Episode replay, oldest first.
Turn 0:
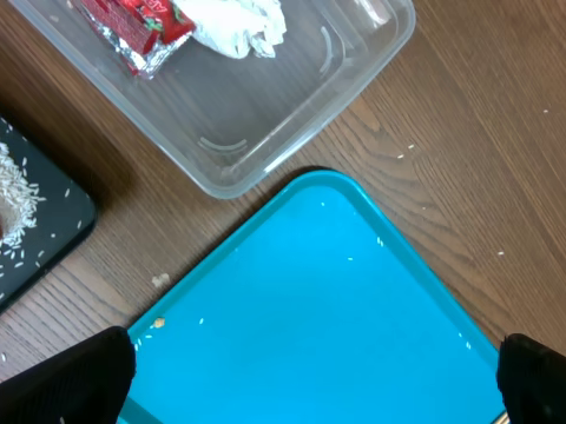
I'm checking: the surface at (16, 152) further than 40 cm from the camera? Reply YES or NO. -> NO
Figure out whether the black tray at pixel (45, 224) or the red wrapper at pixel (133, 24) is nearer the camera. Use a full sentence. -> Between the red wrapper at pixel (133, 24) and the black tray at pixel (45, 224), the one closer to the camera is the red wrapper.
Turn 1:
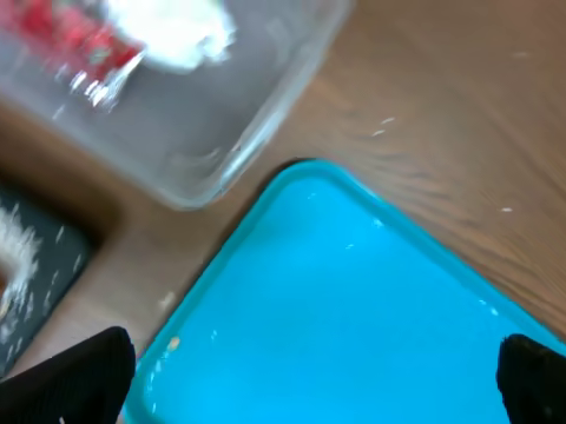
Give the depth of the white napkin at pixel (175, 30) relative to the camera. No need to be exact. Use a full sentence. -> From the lens, the white napkin at pixel (175, 30) is about 29 cm away.
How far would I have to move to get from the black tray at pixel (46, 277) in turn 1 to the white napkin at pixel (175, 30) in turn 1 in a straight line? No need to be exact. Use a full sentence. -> The segment joining the black tray at pixel (46, 277) in turn 1 and the white napkin at pixel (175, 30) in turn 1 has a length of 22 cm.
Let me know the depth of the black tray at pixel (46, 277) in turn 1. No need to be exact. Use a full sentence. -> Relative to the camera, the black tray at pixel (46, 277) in turn 1 sits at a depth of 33 cm.
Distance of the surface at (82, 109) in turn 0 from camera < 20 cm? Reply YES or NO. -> NO
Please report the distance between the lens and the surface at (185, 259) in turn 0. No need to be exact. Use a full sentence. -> The surface at (185, 259) in turn 0 has a depth from the camera of 35 cm.
